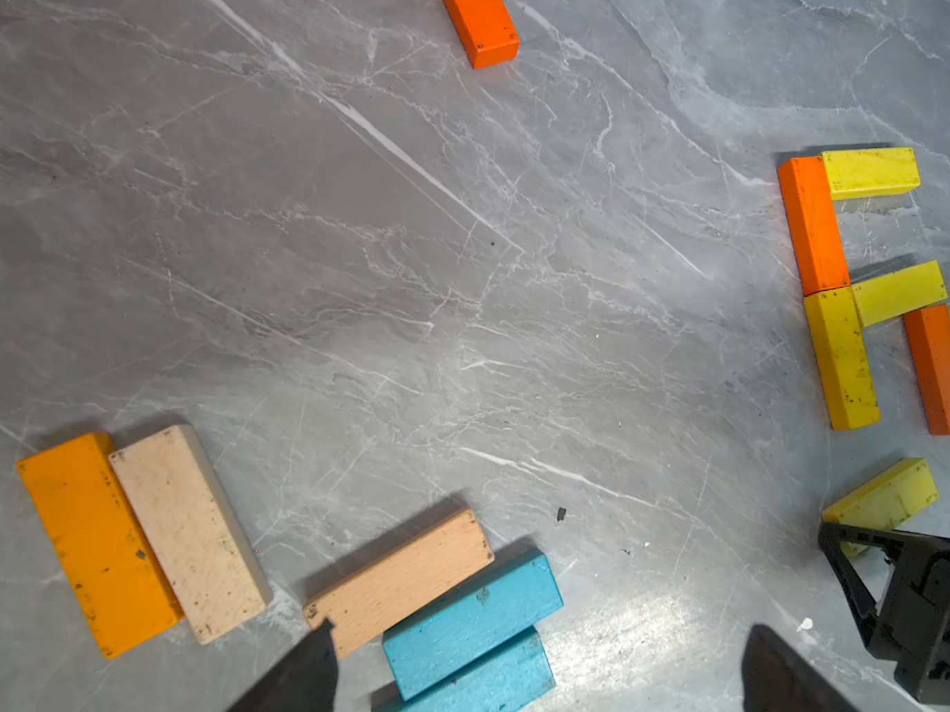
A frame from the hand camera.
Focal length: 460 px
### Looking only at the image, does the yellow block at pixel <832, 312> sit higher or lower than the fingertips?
higher

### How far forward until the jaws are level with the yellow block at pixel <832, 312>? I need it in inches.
9.6 in

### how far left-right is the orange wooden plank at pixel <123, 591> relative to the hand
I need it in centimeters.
left: 18.0 cm

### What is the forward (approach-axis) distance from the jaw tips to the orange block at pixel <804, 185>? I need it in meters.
0.287 m

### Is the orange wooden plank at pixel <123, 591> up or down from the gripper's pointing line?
down

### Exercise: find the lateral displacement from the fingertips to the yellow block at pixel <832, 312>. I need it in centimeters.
right: 19.9 cm

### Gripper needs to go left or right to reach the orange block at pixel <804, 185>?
right

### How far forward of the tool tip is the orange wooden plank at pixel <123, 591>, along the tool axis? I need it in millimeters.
78 mm

